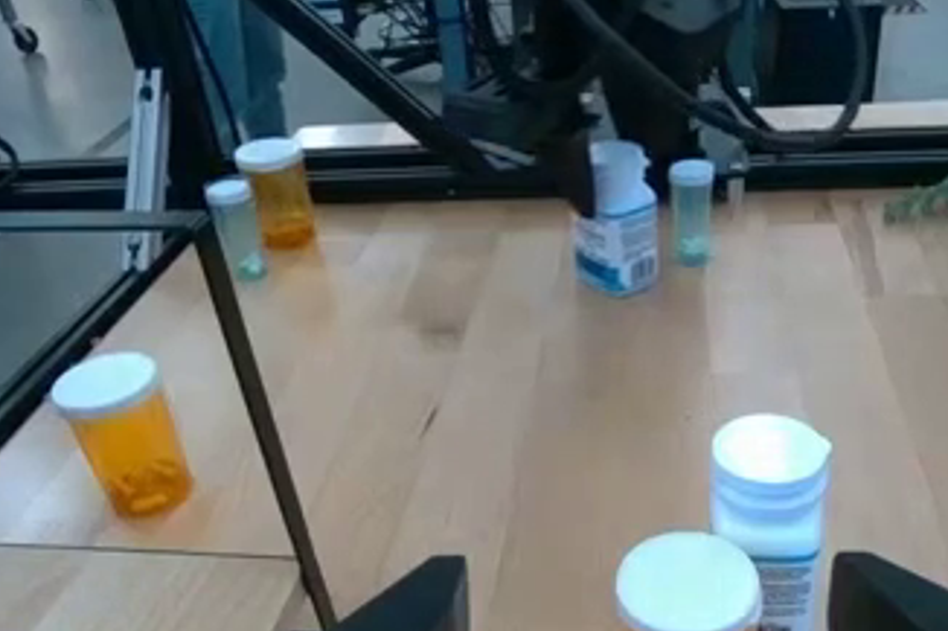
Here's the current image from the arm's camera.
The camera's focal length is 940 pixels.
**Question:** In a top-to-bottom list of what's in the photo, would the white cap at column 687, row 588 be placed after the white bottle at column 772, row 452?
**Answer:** Yes.

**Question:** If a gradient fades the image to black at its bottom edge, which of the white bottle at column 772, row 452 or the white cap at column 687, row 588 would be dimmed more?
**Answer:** The white cap.

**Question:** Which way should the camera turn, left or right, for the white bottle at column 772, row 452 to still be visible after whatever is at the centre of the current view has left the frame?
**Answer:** Right.

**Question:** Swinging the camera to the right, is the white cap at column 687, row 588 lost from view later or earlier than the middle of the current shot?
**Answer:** Later.

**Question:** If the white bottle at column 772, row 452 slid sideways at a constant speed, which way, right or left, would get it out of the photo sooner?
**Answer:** Right.

